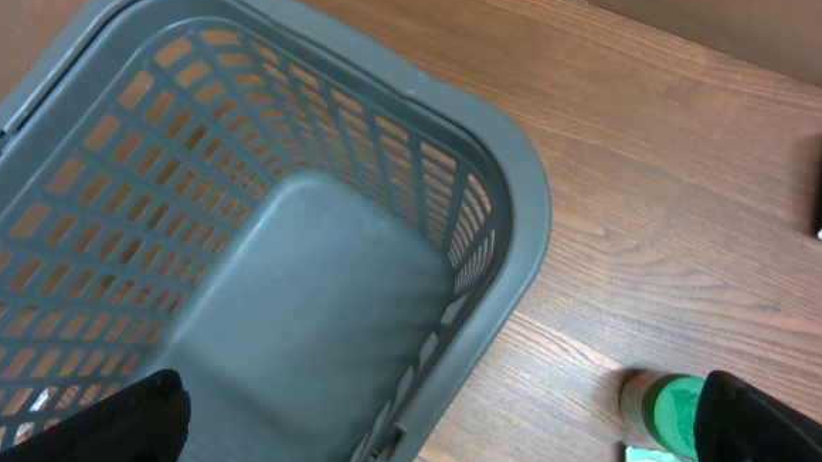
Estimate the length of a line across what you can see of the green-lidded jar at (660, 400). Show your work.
Actual size ≈ 5.9 cm
Edges: (657, 446), (663, 374)
Size in pixels = √((663 − 657)² + (446 − 374)²) = 72 px
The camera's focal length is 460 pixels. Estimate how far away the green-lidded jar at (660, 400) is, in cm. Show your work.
Depth = focal length × actual size / size in pixels = 460 × 5.9 / 72 = 37.7 cm
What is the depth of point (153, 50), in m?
0.30
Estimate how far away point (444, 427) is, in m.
0.47
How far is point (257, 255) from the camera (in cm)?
49.9
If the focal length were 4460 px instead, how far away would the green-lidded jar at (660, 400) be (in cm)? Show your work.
Depth = focal length × actual size / size in pixels = 4460 × 5.9 / 72 = 365.5 cm
